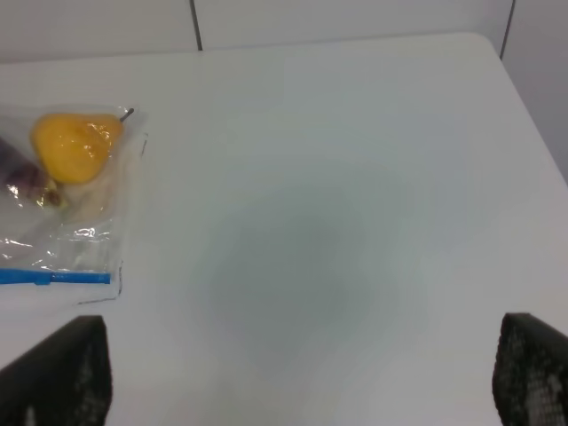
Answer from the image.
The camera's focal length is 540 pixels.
The depth of the point at (153, 281) is 476 millimetres.
The estimated depth of the point at (316, 255) from the camera is 490 millimetres.
From the lens, the point at (198, 142) is about 598 millimetres away.
distance from the point at (513, 19) to the point at (462, 111) is roughly 176 millimetres
The point at (114, 47) lies at roughly 721 millimetres from the camera.
The point at (462, 111) is at a depth of 619 millimetres.
